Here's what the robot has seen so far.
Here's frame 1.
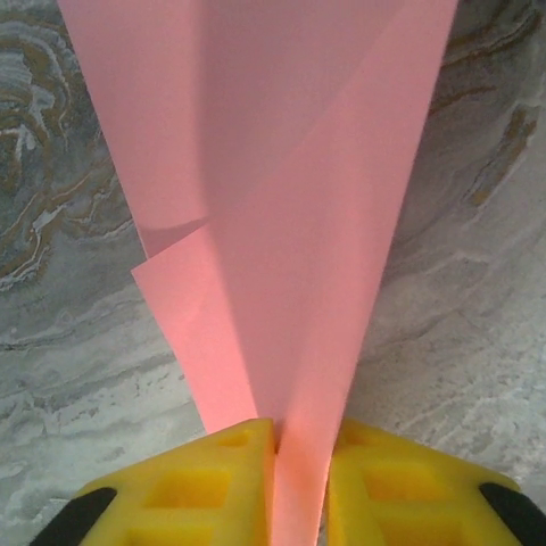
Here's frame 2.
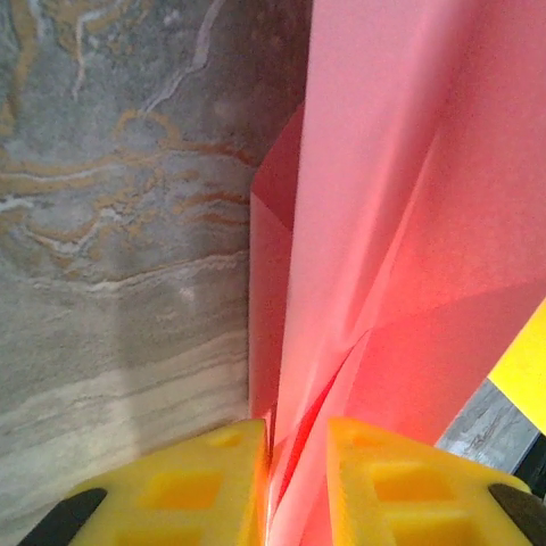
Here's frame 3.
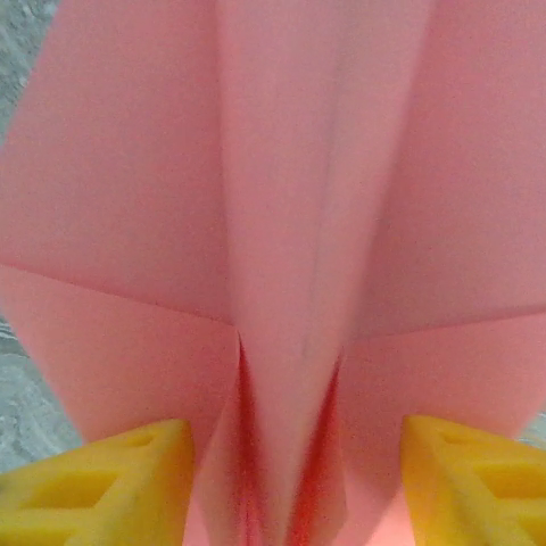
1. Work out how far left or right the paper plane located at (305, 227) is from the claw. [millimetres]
2mm right
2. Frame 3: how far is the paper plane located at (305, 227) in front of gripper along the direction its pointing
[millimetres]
Approx. 15mm
